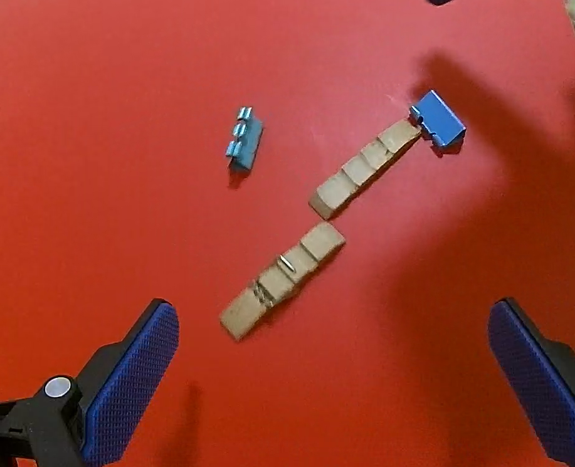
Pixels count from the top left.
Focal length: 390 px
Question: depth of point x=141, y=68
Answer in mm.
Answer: 205 mm

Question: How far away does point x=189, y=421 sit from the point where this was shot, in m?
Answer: 0.143 m

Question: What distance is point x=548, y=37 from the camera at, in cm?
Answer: 17.6 cm

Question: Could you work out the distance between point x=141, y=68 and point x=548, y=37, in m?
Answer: 0.254 m

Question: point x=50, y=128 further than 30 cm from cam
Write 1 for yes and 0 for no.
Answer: 0

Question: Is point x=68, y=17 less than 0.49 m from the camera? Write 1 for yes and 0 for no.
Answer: 1

